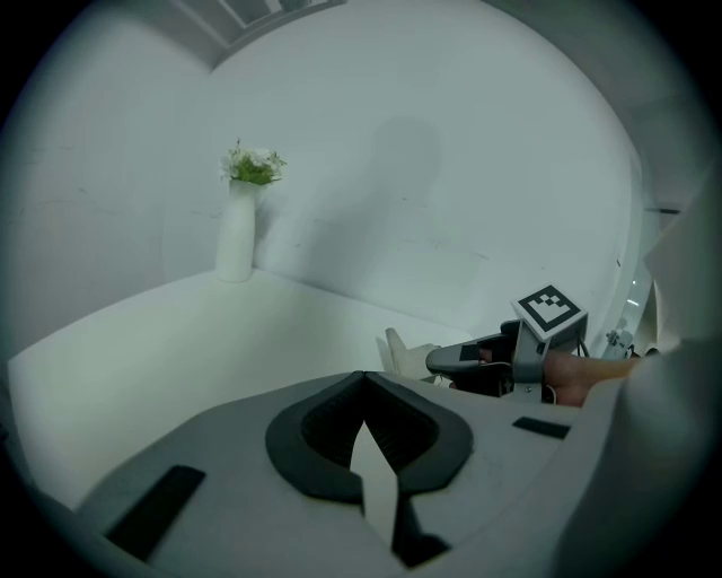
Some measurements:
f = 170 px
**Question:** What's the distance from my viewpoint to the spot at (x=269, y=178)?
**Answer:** 13 in

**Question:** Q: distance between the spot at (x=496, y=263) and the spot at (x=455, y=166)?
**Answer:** 12 in

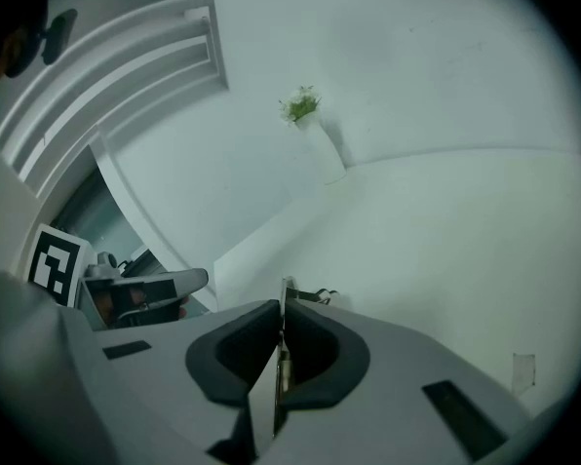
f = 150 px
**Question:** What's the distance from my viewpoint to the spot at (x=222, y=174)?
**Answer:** 35 in

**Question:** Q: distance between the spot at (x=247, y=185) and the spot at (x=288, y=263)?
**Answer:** 34 in

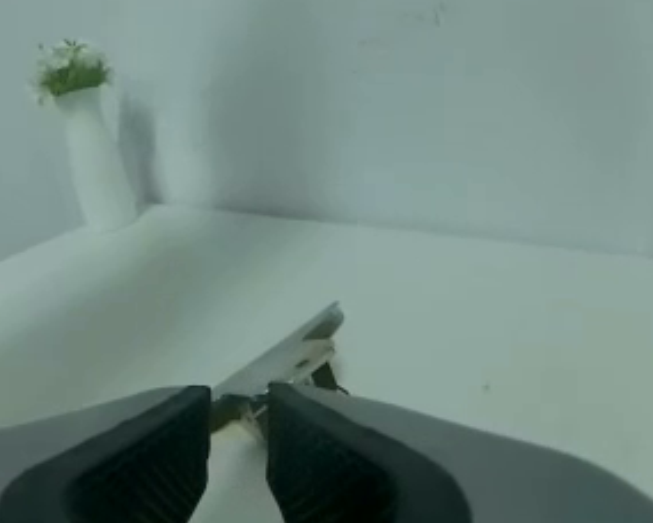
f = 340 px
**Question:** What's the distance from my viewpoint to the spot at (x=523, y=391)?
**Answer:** 8 in

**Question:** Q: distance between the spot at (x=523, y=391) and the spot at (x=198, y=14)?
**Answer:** 22 in

